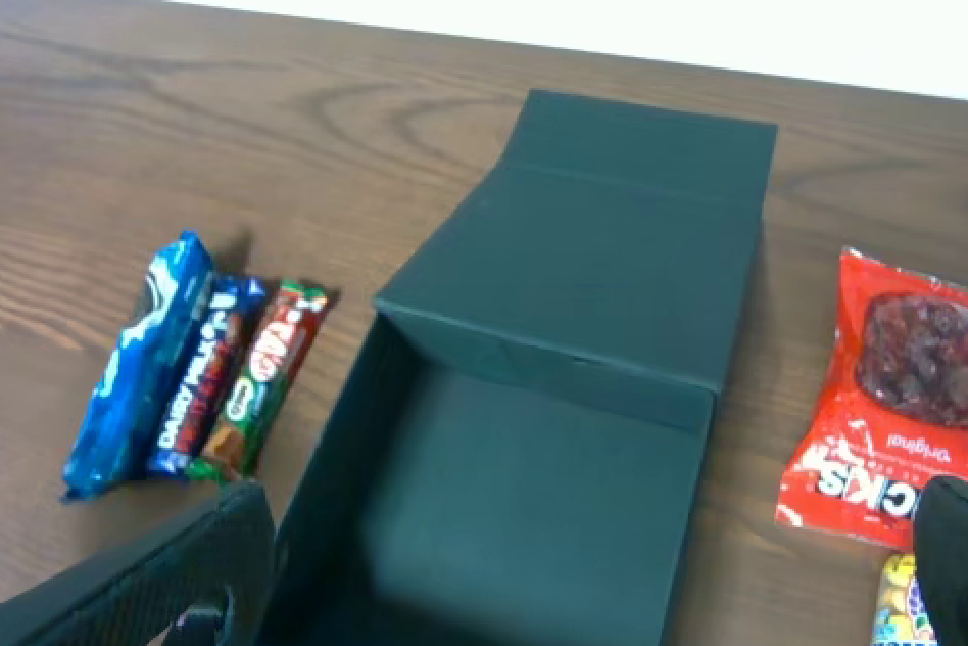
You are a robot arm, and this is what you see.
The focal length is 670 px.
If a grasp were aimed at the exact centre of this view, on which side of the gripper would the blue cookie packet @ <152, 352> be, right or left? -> left
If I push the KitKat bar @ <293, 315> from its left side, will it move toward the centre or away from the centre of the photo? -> toward the centre
